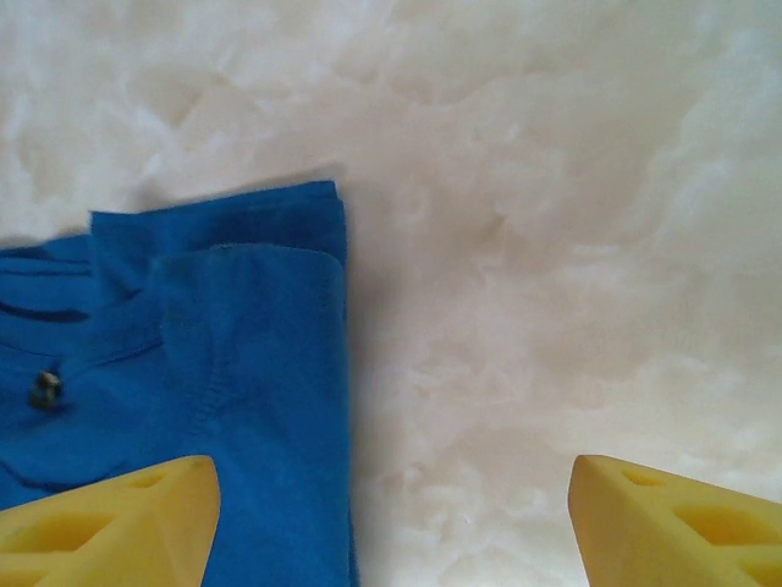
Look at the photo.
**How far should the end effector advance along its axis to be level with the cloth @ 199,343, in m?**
Ignoring sideways offset, the cloth @ 199,343 is ahead of the fingertips along the gripper's axis by 0.070 m.

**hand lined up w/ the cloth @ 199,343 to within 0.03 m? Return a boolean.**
false

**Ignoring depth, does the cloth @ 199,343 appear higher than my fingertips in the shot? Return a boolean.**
True.

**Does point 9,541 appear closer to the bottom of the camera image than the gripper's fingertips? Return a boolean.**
True.

